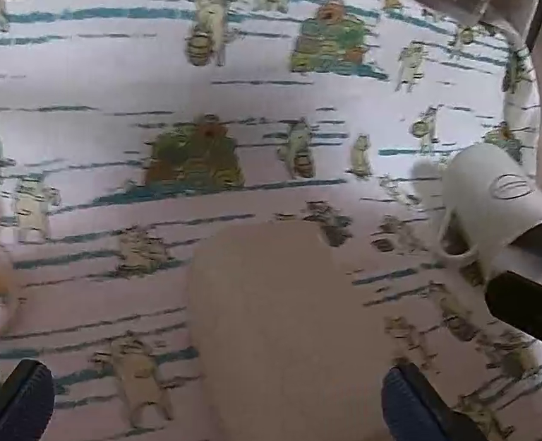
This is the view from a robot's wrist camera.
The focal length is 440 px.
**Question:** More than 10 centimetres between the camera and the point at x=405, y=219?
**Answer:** yes

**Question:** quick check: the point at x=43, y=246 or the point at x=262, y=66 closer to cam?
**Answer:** the point at x=43, y=246

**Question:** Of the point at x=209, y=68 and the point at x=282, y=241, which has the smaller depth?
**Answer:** the point at x=282, y=241

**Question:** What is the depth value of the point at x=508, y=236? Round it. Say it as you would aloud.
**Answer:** twenty-seven centimetres

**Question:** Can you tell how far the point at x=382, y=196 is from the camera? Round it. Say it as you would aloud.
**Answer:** thirty-seven centimetres

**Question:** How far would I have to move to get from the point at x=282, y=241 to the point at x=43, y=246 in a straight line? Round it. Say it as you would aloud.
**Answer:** fifteen centimetres

